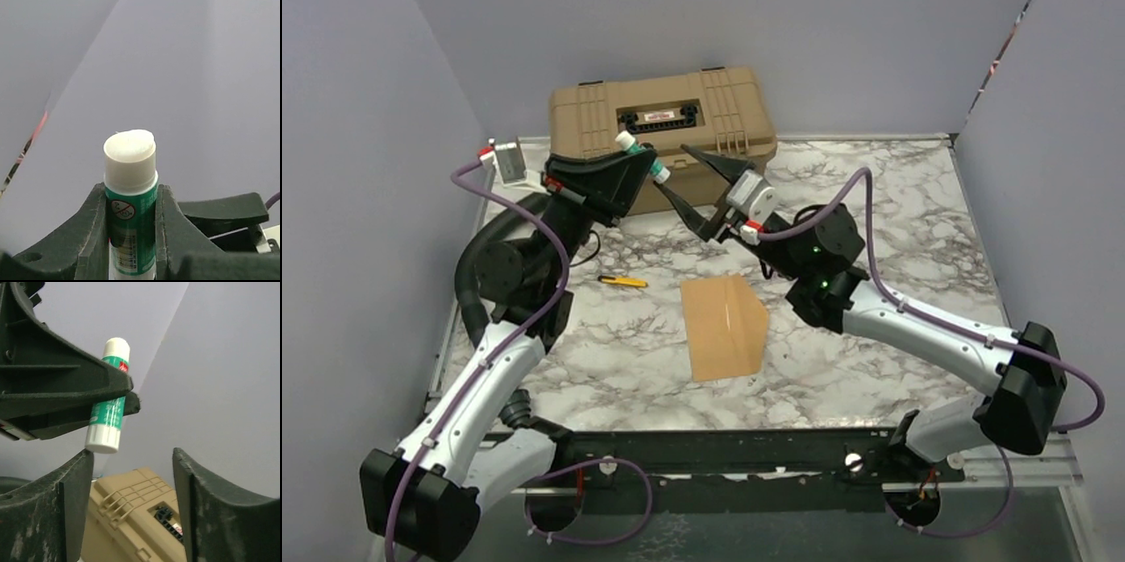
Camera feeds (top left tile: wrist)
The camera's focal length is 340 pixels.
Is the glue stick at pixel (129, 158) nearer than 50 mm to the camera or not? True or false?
False.

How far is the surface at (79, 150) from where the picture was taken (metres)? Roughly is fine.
About 0.94 m.

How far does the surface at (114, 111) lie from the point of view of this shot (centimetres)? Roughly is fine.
About 92 cm.

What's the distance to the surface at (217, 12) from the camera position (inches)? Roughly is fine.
About 33 in.

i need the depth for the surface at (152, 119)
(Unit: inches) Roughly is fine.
About 35 in.

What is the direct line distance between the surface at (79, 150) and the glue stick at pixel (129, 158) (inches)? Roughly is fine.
About 33 in.

